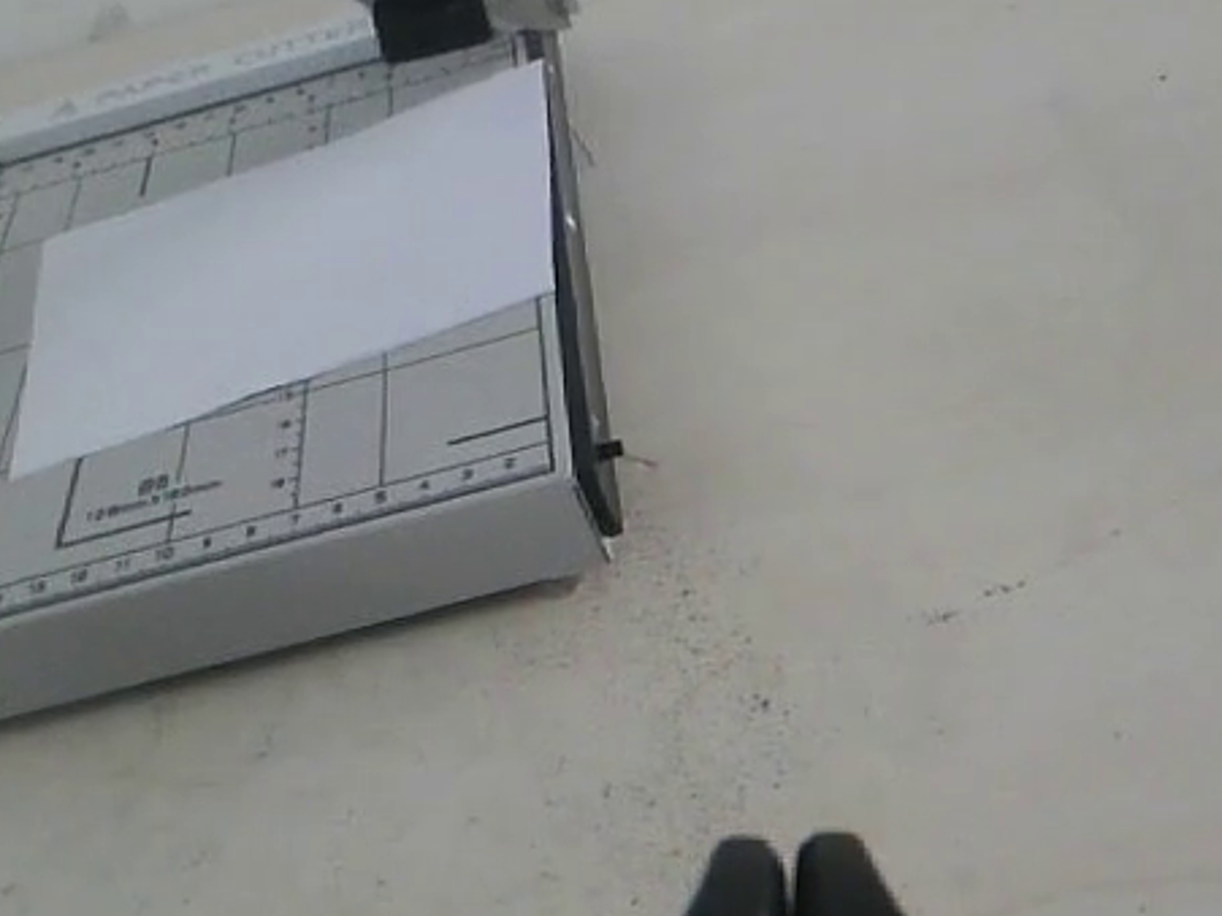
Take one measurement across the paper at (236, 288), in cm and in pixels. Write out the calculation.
Real size ≈ 14.6 cm
Edges: (29, 365), (548, 174)
Size in the image = √((548 − 29)² + (365 − 174)²) = 553 px
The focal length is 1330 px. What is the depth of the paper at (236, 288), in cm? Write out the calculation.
Distance = focal length × real size / size in the image = 1330 × 14.6 / 553 = 35.1 cm
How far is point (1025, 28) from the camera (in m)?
0.428
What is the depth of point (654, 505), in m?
0.333
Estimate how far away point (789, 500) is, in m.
0.325
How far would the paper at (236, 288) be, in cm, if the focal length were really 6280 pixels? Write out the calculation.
Distance = focal length × real size / size in the image = 6280 × 14.6 / 553 = 165.8 cm
